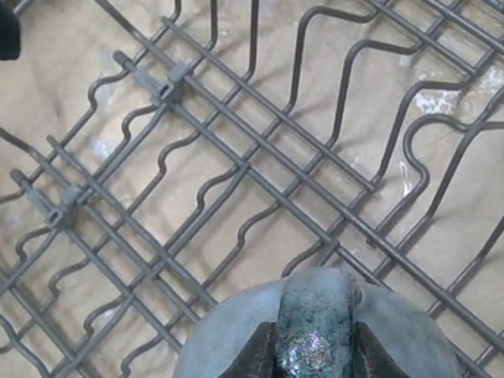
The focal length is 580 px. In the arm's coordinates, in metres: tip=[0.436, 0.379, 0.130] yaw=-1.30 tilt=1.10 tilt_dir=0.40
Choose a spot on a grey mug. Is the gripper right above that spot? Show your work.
Grey mug: at (427, 352)
Where the gripper would land: (314, 332)
Error right in the image ≈ 0.027 m
Error up in the image ≈ -0.004 m
Image right, in the arm's axes = (cos(yaw), sin(yaw)) = (cos(-1.30), sin(-1.30)) = (0.267, -0.964)
Image up, in the arm's axes = (-sin(yaw), cos(yaw)) = (0.964, 0.267)
Move = error right · image right + error up · image up = 0.027 · (0.267, -0.964) + (-0.004) · (0.964, 0.267) = (0.003, -0.027) m
Target = tip + move = (0.436, 0.379) + (0.003, -0.027) = (0.439, 0.352) m
Length of the move = √(0.003² + (-0.027)²) = 0.027 m
Lined up (within 0.02 m)? 0.027 ≥ 0.02, so no
